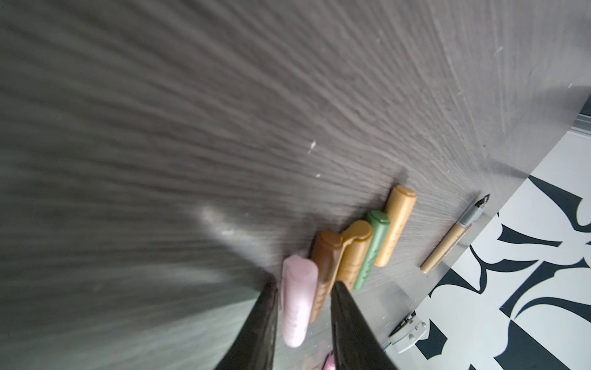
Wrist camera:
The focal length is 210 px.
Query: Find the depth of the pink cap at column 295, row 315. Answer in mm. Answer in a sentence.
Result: The distance between the camera and the pink cap at column 295, row 315 comes out to 91 mm.
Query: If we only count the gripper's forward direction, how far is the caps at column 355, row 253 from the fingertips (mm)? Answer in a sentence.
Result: For the fingertips to be even with the caps at column 355, row 253, the arm must advance 16 mm.
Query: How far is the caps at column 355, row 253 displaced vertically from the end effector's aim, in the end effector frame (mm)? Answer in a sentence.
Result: In the gripper frame, the vertical correction needed to align with the caps at column 355, row 253 is 9 mm up.
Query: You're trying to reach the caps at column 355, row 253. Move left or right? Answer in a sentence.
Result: With respect to the fingers, the caps at column 355, row 253 are located on the right.
